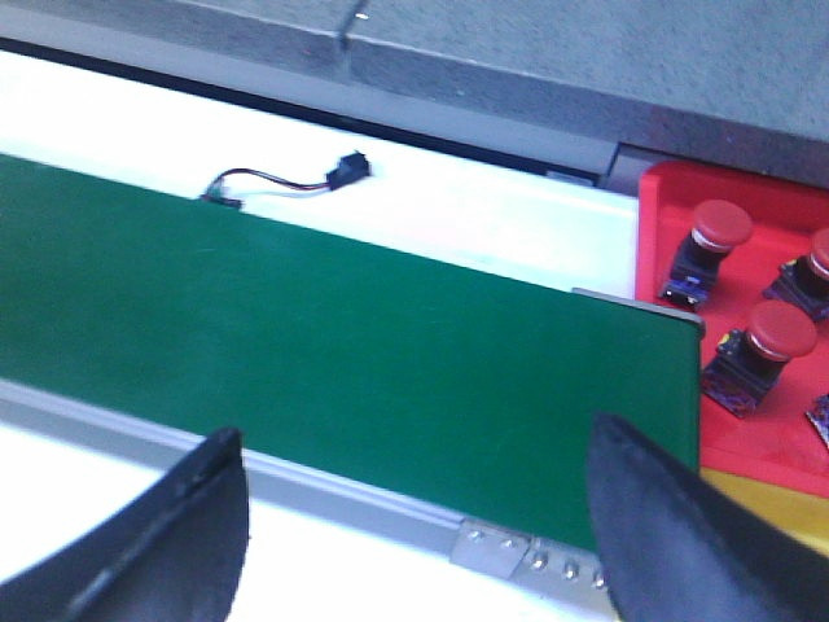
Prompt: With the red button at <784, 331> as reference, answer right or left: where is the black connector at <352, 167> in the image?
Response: Left.

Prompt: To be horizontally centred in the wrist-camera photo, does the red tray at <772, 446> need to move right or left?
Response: Left.

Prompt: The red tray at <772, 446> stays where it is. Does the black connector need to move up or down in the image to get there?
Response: Down.

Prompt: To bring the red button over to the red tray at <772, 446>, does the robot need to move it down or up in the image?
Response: Down.

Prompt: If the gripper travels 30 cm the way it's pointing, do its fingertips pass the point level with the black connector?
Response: No.

